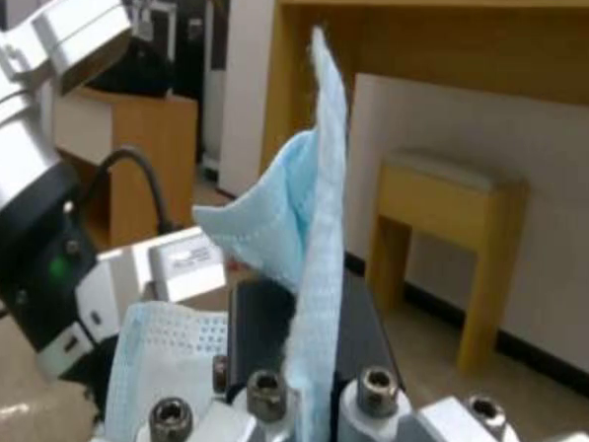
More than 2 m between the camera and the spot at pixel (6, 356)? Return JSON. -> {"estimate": false}
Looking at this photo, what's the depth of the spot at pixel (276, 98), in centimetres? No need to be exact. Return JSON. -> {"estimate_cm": 149}
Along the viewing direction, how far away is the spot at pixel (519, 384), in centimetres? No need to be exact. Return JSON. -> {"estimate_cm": 129}
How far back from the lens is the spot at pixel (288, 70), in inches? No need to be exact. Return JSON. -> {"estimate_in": 59}
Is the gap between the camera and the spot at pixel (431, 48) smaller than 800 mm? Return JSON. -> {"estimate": false}
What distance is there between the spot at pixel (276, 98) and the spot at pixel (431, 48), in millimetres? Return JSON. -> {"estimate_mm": 473}
